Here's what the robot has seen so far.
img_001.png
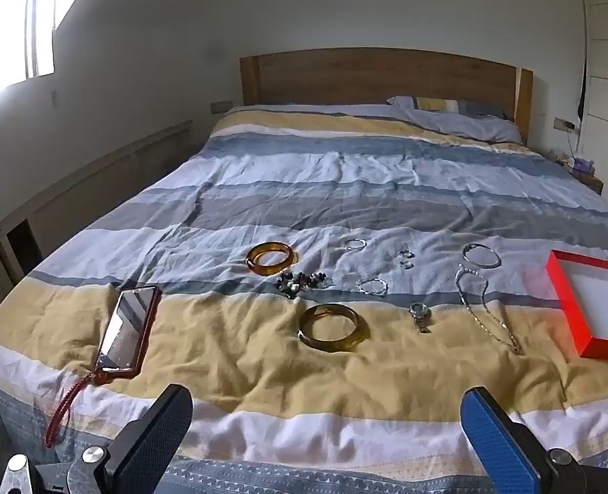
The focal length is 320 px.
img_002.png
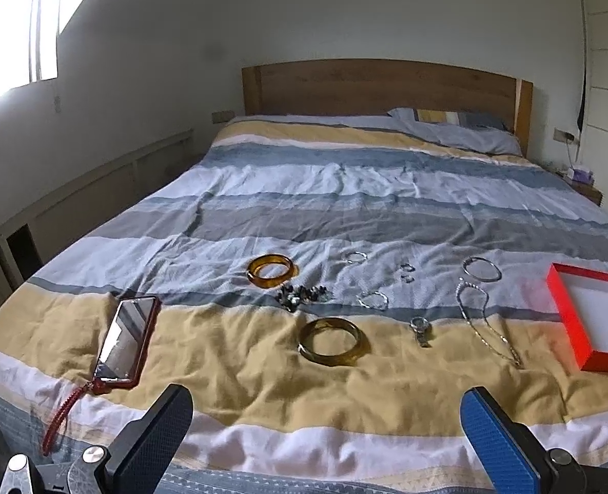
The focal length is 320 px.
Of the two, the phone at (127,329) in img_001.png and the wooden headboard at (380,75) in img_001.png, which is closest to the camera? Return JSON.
{"answer": "phone"}
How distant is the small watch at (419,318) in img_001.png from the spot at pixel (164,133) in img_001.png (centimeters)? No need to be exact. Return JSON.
{"answer_cm": 197}
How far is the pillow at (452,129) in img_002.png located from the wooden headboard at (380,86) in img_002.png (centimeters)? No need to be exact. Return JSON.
{"answer_cm": 51}
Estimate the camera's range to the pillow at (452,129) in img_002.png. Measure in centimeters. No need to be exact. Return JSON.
{"answer_cm": 153}
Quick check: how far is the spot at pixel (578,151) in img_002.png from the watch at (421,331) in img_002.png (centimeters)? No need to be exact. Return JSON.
{"answer_cm": 230}
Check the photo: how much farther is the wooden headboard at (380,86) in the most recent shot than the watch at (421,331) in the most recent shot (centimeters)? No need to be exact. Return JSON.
{"answer_cm": 135}
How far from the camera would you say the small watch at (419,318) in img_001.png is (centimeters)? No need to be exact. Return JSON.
{"answer_cm": 36}
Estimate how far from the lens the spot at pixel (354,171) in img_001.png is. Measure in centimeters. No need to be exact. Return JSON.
{"answer_cm": 87}
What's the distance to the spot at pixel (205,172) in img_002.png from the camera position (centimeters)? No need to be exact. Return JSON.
{"answer_cm": 111}
